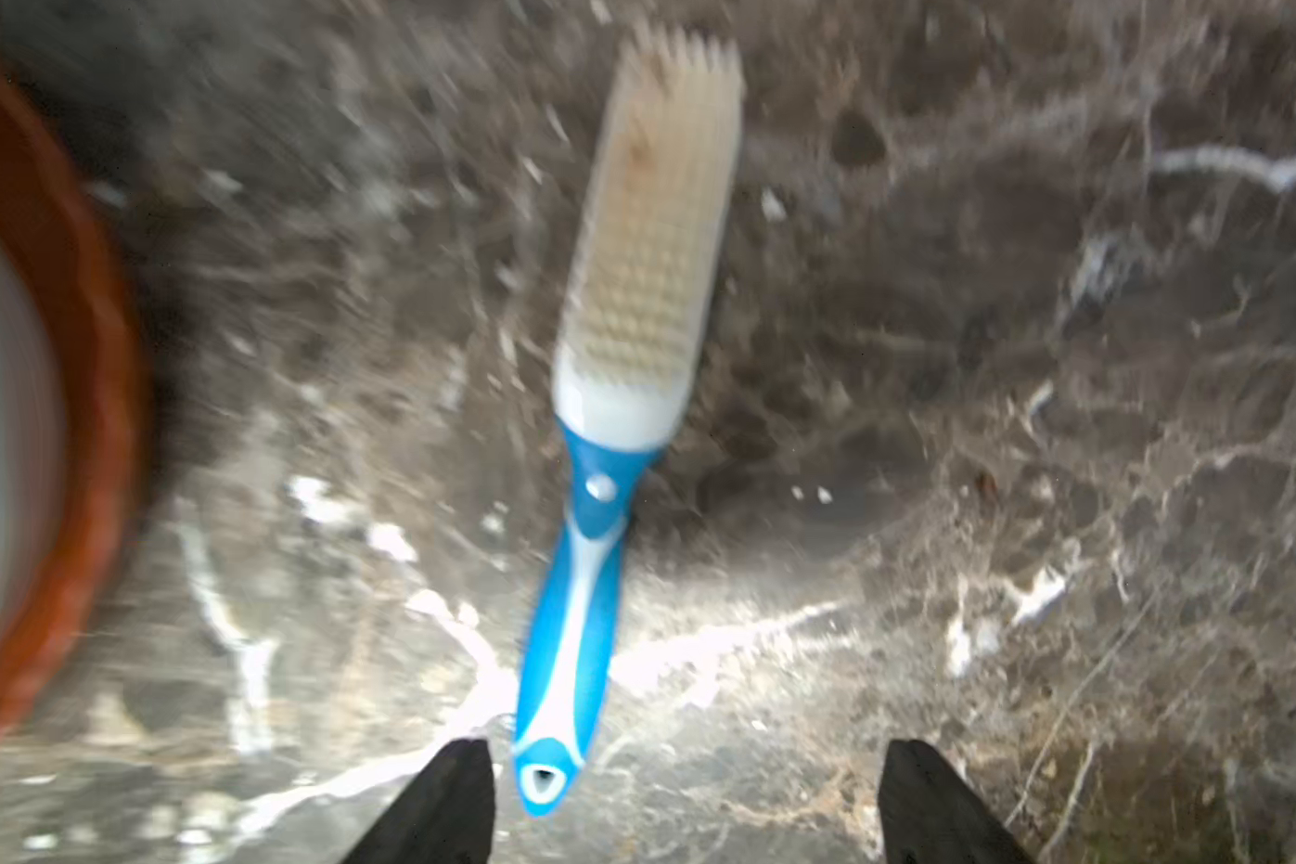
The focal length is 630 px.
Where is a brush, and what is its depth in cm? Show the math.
Location: (664, 162)
Endpoints: (556, 413), (671, 436)
Size in the image = √((671 - 556)² + (436 - 413)²) = 117 px
True size ≈ 3.2 cm
Distance = focal length × true size / size in the image = 630 × 3.2 / 117 = 17.2 cm
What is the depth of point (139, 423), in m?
0.159
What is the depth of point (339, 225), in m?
0.168
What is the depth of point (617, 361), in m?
0.166
